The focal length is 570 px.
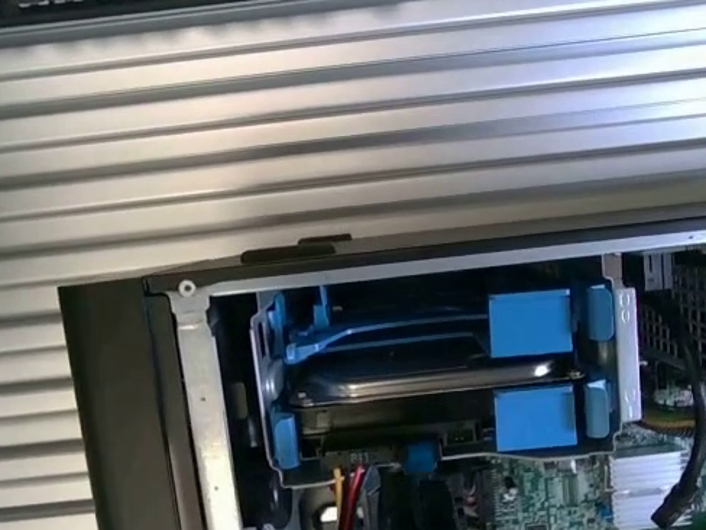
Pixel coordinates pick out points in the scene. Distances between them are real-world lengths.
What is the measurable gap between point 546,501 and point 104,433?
0.26 metres

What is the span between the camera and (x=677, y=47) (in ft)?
1.08

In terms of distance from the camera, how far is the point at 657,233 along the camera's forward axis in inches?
6.46

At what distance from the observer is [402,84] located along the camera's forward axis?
0.34m

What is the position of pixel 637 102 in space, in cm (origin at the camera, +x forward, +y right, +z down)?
(33.2, 16.8, -9.6)

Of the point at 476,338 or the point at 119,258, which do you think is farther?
the point at 119,258

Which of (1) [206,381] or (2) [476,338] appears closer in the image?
(1) [206,381]

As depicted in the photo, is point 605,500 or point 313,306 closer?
point 313,306

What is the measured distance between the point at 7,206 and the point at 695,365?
378 millimetres

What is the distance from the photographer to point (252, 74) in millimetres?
338

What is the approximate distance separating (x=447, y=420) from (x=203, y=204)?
21.6cm

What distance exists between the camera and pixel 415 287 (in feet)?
0.73

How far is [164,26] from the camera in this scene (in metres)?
0.34

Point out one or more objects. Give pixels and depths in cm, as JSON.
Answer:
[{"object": "disk", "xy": [418, 388], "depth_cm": 19.1}, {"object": "bright blue bracket", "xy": [536, 322], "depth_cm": 18.1}]

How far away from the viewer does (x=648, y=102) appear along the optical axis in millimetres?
332

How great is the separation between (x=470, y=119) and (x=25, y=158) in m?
0.27

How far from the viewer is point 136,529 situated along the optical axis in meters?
0.18

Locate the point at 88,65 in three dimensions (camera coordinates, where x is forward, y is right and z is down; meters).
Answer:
(0.340, -0.154, -0.116)
